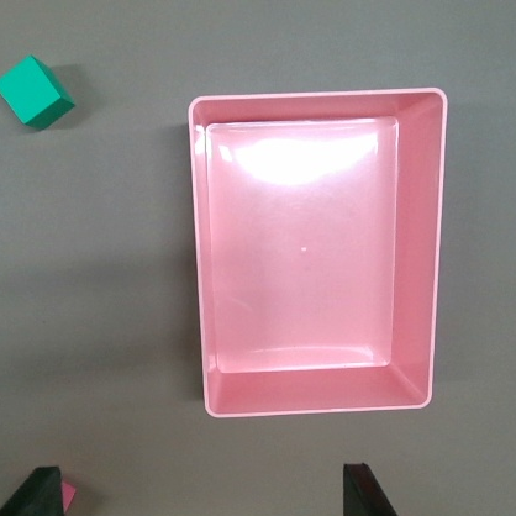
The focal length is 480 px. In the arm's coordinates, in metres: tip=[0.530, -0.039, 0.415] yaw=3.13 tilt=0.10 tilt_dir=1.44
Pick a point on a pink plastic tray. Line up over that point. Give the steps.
Pink plastic tray: pixel (319, 185)
Going straight down, the gripper lands at: (226, 274)
Offset right in the image ≈ 0.109 m
Offset up in the image ≈ 0.103 m
Image right, in the arm's axes = (cos(yaw), sin(yaw)) = (cos(3.13), sin(3.13)) = (-1.000, 0.012)
Image up, in the arm's axes = (-sin(yaw), cos(yaw)) = (-0.012, -1.000)
Move = offset right × image right + offset up × image up = 0.109 × (-1.000, 0.012) + 0.103 × (-0.012, -1.000) = (-0.110, -0.102) m
Goal = tip + move = (0.530, -0.039) + (-0.110, -0.102) = (0.420, -0.141) m
Distance to move = √((-0.110)² + (-0.102)²) = 0.150 m
Lined up before moving (within 0.02 m)? 0.150 ≥ 0.02, so no
